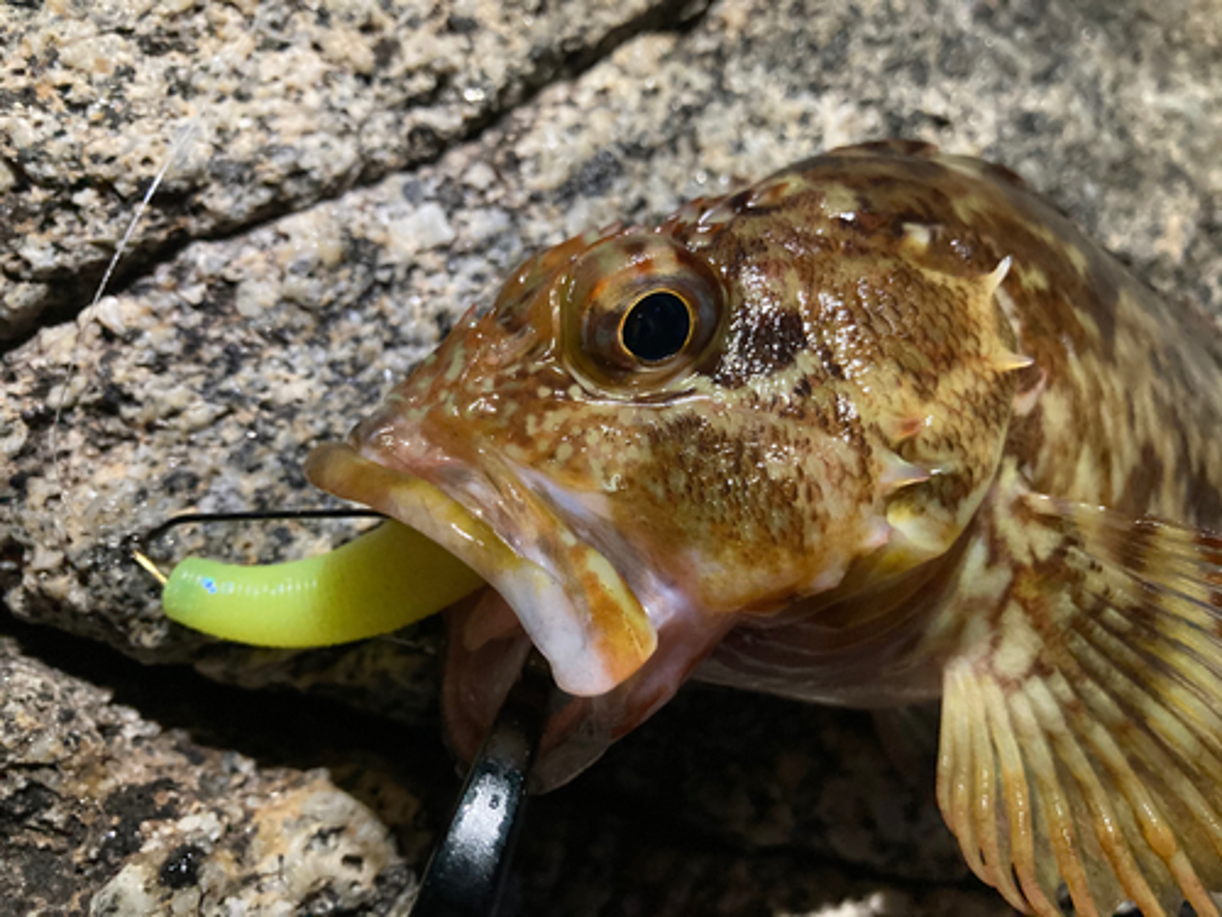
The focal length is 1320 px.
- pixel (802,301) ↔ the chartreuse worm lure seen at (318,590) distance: 56 millimeters.
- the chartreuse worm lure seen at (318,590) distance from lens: 133 millimeters.
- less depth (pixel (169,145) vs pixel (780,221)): Pixel (780,221).
